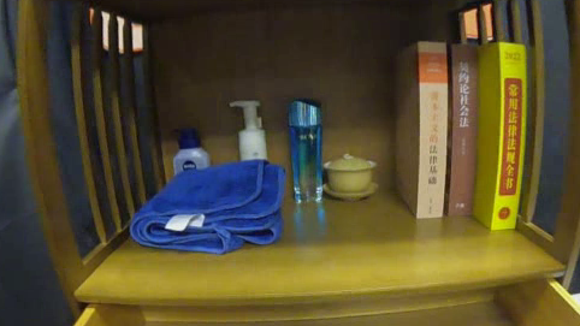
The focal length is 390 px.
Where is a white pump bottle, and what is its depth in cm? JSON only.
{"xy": [249, 131], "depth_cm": 62.6}
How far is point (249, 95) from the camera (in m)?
0.636
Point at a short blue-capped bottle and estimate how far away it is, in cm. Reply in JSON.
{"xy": [189, 153], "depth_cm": 62.7}
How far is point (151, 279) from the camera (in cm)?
40.0
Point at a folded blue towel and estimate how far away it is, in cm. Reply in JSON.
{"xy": [212, 209], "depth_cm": 47.1}
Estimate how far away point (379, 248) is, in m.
0.458
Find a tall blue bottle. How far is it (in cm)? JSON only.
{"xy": [306, 149], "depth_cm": 62.2}
